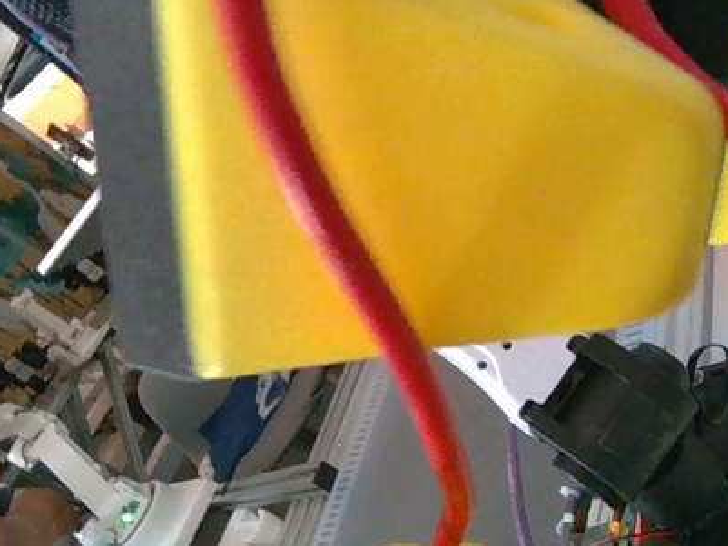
How far would I have to move to get from point (543, 356) to point (295, 403) in a straight line in centimetres? Answer in JSON.
Answer: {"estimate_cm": 115}
How far would I have to move to get from point (198, 443) to point (13, 347) in a straight line in centimetres? Answer in JSON.
Answer: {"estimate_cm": 189}
How far would I have to move to get from point (78, 300) to point (685, 445) in a straight line in centimetres? Answer in JSON.
Answer: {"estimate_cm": 332}
In this picture, how far from the camera is point (295, 403) in centimetres? Answer in JSON.
Answer: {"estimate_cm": 148}
Find the distance between point (78, 300) and the camera. Give it in centimetres. Answer in JSON.
Answer: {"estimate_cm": 337}
Depth to point (13, 347), please. Give it in centimetres. Answer in JSON.
Answer: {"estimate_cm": 314}
